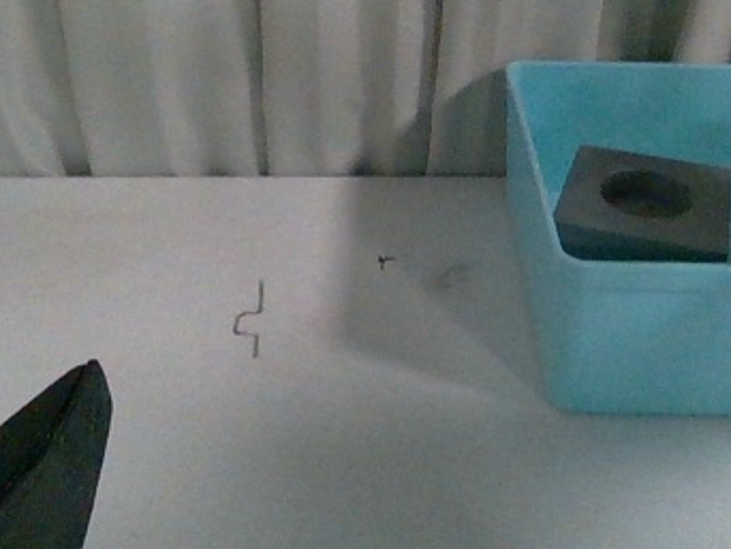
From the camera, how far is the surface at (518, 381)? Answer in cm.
47.9 centimetres
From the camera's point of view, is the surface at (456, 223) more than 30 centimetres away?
yep
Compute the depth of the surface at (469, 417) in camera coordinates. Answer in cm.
45.8 centimetres
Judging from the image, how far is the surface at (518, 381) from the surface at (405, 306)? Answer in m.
0.087 metres
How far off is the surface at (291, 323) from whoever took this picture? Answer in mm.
515 millimetres
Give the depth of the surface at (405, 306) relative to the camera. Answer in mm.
528 millimetres
